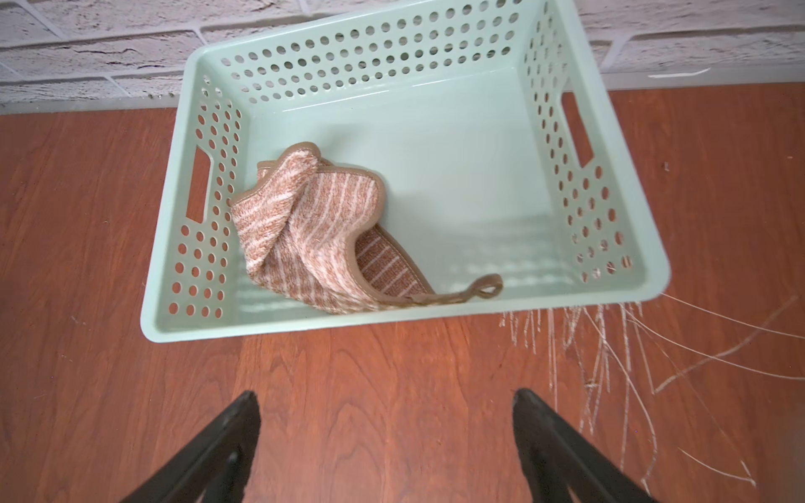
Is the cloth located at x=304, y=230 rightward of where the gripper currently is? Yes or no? No
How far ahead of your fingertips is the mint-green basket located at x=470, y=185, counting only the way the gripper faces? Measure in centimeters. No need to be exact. 21
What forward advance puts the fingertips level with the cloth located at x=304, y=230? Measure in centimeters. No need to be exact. 17
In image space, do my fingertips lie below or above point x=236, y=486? Above
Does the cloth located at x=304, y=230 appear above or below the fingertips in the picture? Above
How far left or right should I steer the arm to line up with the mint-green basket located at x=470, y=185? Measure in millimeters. right by 75
